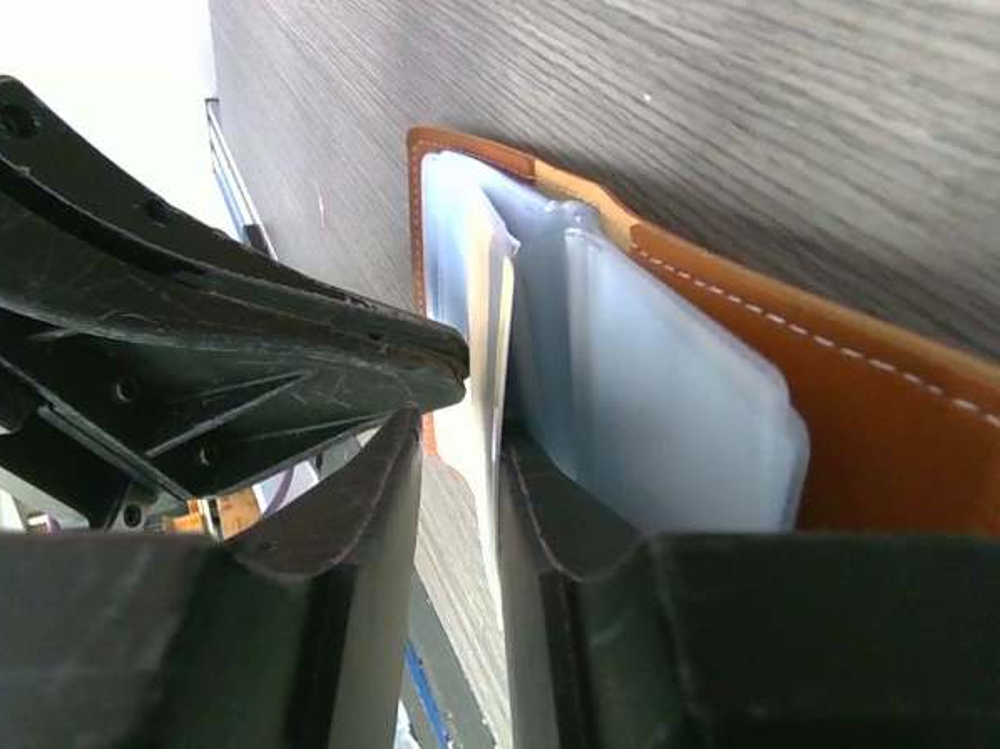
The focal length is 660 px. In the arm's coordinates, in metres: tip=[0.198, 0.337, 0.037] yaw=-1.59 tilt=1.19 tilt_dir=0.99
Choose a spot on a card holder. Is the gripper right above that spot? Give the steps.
Card holder: pixel (897, 407)
Going straight down, the gripper lands at: (539, 408)
Error right in the picture ≈ 0.081 m
Error up in the picture ≈ 0.037 m
Picture right, in the arm's axes = (cos(yaw), sin(yaw)) = (cos(-1.59), sin(-1.59)) = (-0.019, -1.000)
Picture up, in the arm's axes = (-sin(yaw), cos(yaw)) = (1.000, -0.019)
Move = error right × picture right + error up × picture up = 0.081 × (-0.019, -1.000) + 0.037 × (1.000, -0.019) = (0.035, -0.082) m
Target = tip + move = (0.198, 0.337) + (0.035, -0.082) = (0.233, 0.255) m
Distance to move = √(0.035² + (-0.082)²) = 0.089 m
Lined up (within 0.02 m)? 0.089 ≥ 0.02, so no
